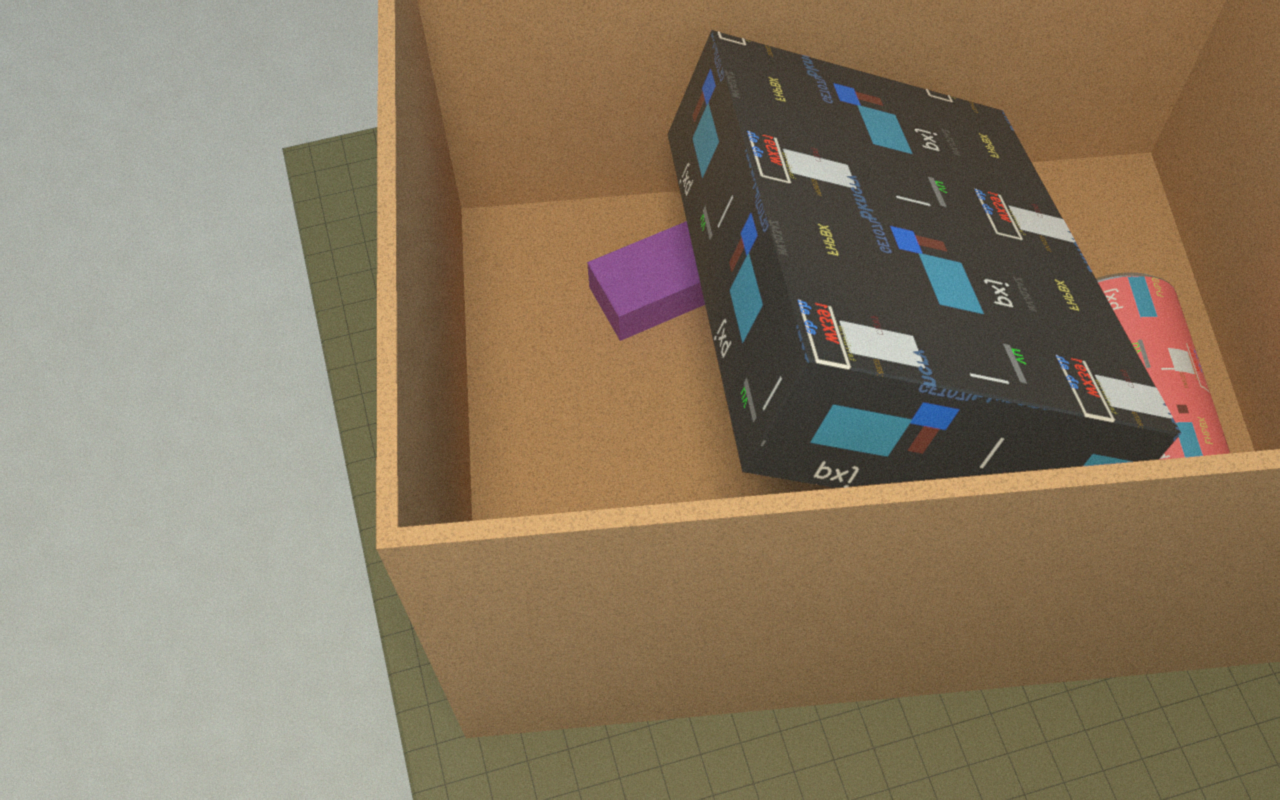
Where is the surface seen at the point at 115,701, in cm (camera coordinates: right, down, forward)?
(-55.3, 31.8, 143.3)

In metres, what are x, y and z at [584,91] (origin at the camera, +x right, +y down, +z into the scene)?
(-0.028, -0.154, 0.677)

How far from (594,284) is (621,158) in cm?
7.2

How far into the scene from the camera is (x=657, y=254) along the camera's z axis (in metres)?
0.704

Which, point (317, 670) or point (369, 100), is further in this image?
point (369, 100)

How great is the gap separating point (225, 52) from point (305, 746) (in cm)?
98.4

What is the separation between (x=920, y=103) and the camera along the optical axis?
648mm

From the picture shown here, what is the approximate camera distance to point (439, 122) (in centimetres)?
66.8

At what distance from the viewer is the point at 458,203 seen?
73.4cm

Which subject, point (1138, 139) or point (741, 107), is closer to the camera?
point (741, 107)

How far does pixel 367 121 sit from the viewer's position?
1810 millimetres

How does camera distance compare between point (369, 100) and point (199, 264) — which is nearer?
point (199, 264)

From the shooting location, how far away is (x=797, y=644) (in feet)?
1.764

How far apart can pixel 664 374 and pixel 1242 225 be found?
29.3cm

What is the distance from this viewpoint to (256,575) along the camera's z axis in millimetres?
1500

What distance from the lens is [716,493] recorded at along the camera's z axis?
0.665m

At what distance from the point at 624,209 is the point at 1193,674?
1.218ft

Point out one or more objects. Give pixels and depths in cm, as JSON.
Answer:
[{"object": "block", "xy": [647, 282], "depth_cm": 69.5}]
